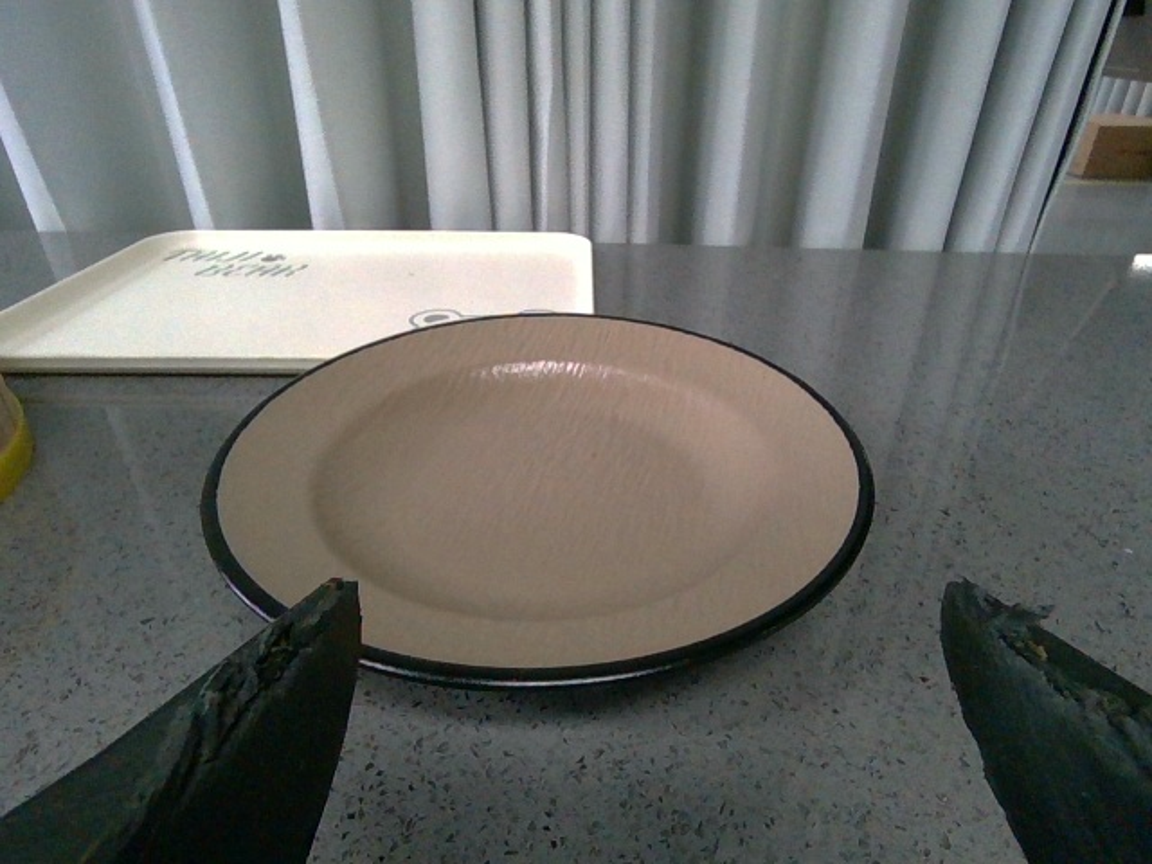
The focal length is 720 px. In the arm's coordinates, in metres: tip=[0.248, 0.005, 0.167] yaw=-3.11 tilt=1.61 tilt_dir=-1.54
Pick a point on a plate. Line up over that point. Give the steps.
Plate: pixel (558, 499)
Where the gripper would land: below the picture
Error right in the picture ≈ -0.018 m
Error up in the picture ≈ 0.157 m
Picture right, in the arm's axes = (cos(yaw), sin(yaw)) = (cos(-3.11), sin(-3.11)) = (-1.000, -0.032)
Picture up, in the arm's axes = (-sin(yaw), cos(yaw)) = (0.032, -1.000)
Move = error right · picture right + error up · picture up = -0.018 · (-1.000, -0.032) + 0.157 · (0.032, -1.000) = (0.023, -0.156) m
New position = tip + move = (0.248, 0.005) + (0.023, -0.156) = (0.271, -0.151) m
Length of the move = √(0.023² + (-0.156)²) = 0.158 m
Lined up before the move (within 0.02 m)? 0.158 ≥ 0.02, so no
